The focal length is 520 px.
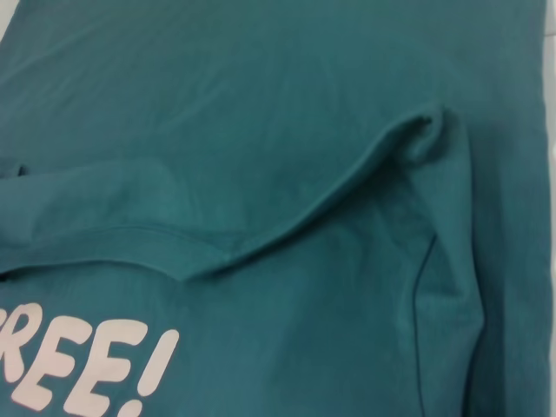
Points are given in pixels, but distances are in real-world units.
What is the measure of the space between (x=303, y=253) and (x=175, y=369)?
0.288 ft

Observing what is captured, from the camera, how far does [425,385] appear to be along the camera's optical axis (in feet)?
0.709

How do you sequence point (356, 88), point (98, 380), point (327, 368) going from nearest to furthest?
1. point (327, 368)
2. point (98, 380)
3. point (356, 88)

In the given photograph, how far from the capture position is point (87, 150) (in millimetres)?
403

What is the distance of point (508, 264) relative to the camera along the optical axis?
232mm

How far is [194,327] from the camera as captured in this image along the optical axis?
0.912 feet

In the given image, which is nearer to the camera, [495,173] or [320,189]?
[495,173]

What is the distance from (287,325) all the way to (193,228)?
9.4 cm

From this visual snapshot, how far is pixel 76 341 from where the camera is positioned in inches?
12.03

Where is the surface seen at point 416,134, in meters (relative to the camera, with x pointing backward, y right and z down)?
(-0.251, 0.063, -0.036)

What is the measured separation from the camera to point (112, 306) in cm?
30.9

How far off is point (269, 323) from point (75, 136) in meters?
0.251

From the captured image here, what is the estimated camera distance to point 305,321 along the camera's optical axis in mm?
254

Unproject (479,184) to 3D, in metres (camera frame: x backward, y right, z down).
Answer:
(-0.257, 0.095, -0.013)

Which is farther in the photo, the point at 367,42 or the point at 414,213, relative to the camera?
the point at 367,42

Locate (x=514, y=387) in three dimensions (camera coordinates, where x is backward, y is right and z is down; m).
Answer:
(-0.206, 0.090, 0.069)

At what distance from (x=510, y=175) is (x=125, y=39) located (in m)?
0.357

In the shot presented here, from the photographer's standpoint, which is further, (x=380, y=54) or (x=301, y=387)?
(x=380, y=54)

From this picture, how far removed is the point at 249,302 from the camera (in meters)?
0.272

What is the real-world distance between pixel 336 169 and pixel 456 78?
84 mm

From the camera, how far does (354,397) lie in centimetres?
22.4

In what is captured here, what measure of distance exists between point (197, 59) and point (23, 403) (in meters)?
0.264

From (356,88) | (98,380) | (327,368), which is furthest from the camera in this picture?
(356,88)
